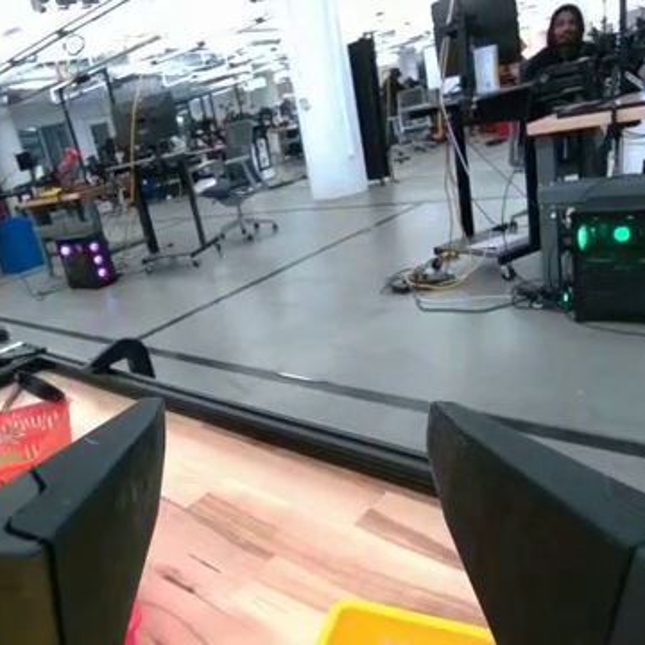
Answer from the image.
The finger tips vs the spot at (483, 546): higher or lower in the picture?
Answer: higher
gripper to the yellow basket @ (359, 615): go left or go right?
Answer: right
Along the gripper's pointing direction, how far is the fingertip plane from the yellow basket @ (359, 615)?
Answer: roughly 87 millimeters
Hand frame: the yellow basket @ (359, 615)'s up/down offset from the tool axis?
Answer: down: 141 millimeters
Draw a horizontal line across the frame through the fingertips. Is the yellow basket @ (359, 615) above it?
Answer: no
